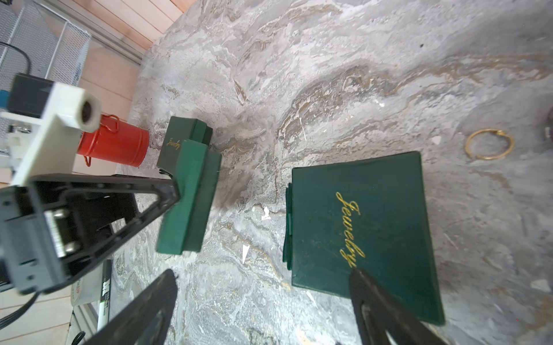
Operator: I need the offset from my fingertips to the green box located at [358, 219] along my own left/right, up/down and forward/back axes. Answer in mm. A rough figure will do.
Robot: 60 to the right, 4 up, 37 forward
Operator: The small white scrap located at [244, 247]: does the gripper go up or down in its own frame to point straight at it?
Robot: down
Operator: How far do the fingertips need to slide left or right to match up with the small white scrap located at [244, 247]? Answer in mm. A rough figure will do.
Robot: 25 to the left
